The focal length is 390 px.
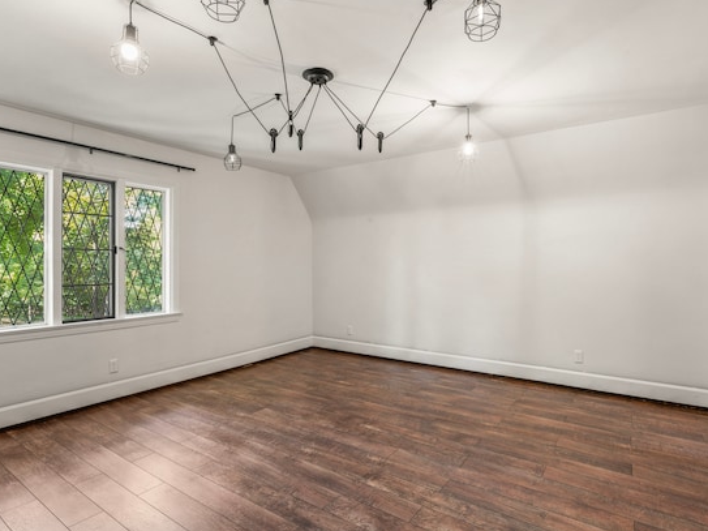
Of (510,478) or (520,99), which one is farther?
(520,99)

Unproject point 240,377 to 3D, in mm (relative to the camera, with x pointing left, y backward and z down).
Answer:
(1283, -4482, 1267)

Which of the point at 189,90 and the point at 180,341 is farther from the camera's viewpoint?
the point at 180,341

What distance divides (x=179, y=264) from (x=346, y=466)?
289 cm

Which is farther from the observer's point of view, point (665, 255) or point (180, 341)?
point (180, 341)

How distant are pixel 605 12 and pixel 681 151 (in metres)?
2.13

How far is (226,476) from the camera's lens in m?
2.42

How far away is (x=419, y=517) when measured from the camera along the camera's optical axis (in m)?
2.02

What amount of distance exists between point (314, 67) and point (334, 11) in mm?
591

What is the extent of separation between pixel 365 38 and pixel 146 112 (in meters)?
2.13

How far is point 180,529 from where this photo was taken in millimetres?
1958

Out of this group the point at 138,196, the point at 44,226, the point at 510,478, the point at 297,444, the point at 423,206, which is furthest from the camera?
the point at 423,206

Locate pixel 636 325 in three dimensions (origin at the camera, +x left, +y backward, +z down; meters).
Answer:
(-2.68, -3.70, 0.57)

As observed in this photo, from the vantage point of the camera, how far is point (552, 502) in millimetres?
2126

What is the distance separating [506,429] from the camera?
3058 millimetres

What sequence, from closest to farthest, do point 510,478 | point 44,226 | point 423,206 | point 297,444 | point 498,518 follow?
point 498,518
point 510,478
point 297,444
point 44,226
point 423,206

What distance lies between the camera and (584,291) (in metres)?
3.95

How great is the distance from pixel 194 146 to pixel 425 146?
8.14 feet

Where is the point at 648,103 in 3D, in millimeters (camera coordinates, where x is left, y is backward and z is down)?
(-2301, -3036, -1264)

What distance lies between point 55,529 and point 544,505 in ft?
8.19

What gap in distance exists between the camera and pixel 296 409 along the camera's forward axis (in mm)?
3539

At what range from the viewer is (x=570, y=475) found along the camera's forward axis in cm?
239

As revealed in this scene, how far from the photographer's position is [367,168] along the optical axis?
16.4ft
